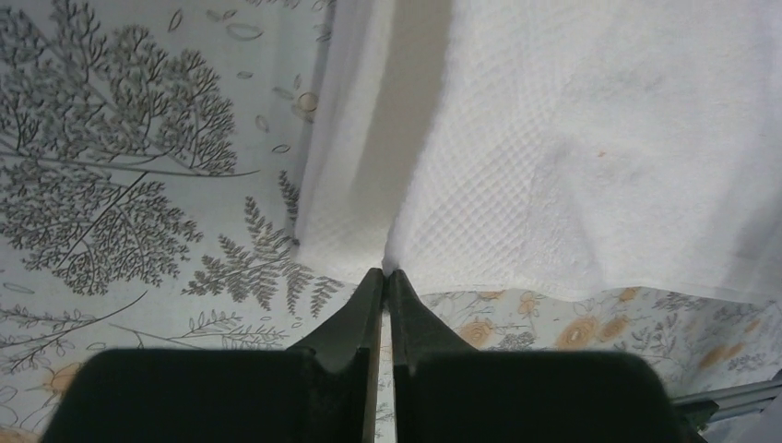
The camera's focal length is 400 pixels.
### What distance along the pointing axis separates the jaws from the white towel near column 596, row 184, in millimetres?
77

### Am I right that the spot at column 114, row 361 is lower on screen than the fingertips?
yes

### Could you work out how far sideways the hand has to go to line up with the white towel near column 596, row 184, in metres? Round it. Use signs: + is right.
0.11

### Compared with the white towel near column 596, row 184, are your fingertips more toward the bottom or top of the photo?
bottom

